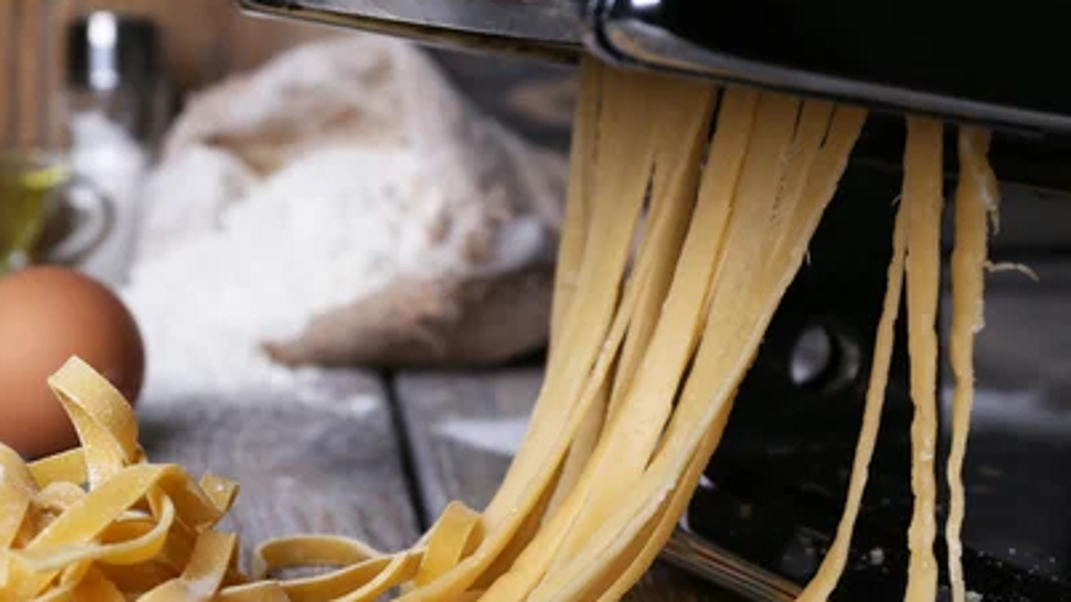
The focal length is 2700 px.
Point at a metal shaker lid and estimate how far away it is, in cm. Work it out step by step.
Pixel: (113, 51)
Edge pixels: (67, 54), (158, 49)
Size in the image = √((158 - 67)² + (54 - 49)²) = 91 px
True size ≈ 3.1 cm
Depth = focal length · true size / size in the image = 2700 · 3.1 / 91 = 92.0 cm
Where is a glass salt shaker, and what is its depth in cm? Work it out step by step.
Pixel: (115, 121)
Edge pixels: (115, 14), (115, 283)
Size in the image = 283 - 14 = 269 px
True size ≈ 9.4 cm
Depth = focal length · true size / size in the image = 2700 · 9.4 / 269 = 94.3 cm
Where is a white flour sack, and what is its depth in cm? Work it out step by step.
Pixel: (342, 225)
Edge pixels: (145, 241), (560, 203)
Size in the image = √((560 - 145)² + (241 - 203)²) = 417 px
True size ≈ 13.1 cm
Depth = focal length · true size / size in the image = 2700 · 13.1 / 417 = 84.8 cm
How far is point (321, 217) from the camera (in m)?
0.855
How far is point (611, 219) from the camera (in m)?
0.623
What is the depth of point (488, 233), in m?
0.829
